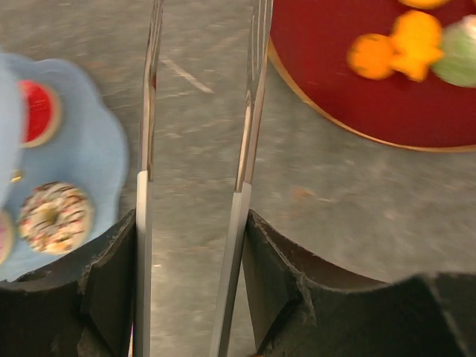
How far off are the gripper fingertips from the red tray near (430, 115)?
266 millimeters, roughly.
